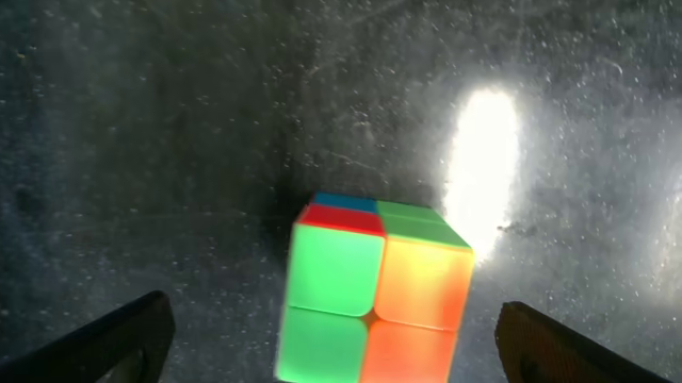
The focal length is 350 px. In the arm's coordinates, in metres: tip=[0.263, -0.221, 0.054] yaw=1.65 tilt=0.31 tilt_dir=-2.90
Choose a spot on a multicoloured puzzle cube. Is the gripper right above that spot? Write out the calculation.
Multicoloured puzzle cube: at (373, 289)
Where the gripper would land: (340, 299)
Error right in the image ≈ 0.009 m
Error up in the image ≈ 0.003 m
Image right, in the arm's axes = (cos(yaw), sin(yaw)) = (cos(1.65), sin(1.65)) = (-0.079, 0.997)
Image up, in the arm's axes = (-sin(yaw), cos(yaw)) = (-0.997, -0.079)
Move = error right × image right + error up × image up = 0.009 × (-0.079, 0.997) + 0.003 × (-0.997, -0.079) = (-0.004, 0.009) m
New position = tip + move = (0.263, -0.221) + (-0.004, 0.009) = (0.259, -0.212) m
Distance to move = √((-0.004)² + 0.009²) = 0.010 m
Lined up (within 0.02 m)? 0.010 < 0.02, so yes
